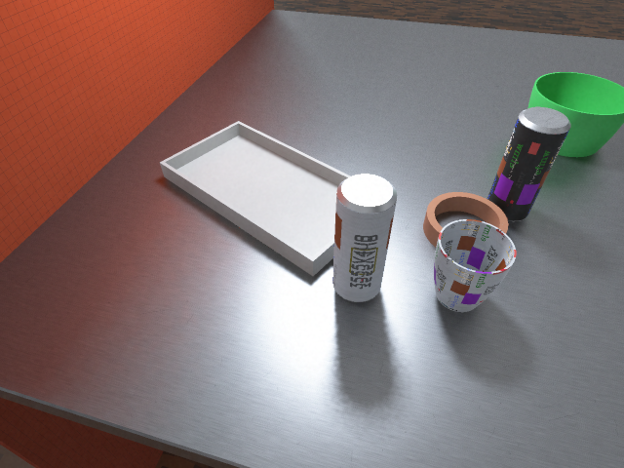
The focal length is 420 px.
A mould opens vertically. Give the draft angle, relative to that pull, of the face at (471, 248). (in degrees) 8 degrees
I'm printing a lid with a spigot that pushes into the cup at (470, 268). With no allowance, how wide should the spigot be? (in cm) 6.7 centimetres
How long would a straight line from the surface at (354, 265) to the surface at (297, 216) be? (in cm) 15.4 centimetres
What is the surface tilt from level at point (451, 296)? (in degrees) 78 degrees
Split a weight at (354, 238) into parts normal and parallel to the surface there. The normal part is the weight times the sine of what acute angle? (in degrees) 0 degrees
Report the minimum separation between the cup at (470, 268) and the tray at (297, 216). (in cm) 10.3 centimetres
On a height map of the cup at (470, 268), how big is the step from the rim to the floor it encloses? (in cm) 7.4 centimetres
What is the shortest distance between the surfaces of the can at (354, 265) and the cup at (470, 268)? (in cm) 4.6 centimetres
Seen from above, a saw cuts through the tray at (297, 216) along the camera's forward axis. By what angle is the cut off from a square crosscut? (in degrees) 41 degrees
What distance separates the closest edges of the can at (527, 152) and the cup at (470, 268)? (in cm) 10.6 centimetres
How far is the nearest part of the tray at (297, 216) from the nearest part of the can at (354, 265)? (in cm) 1.8 centimetres
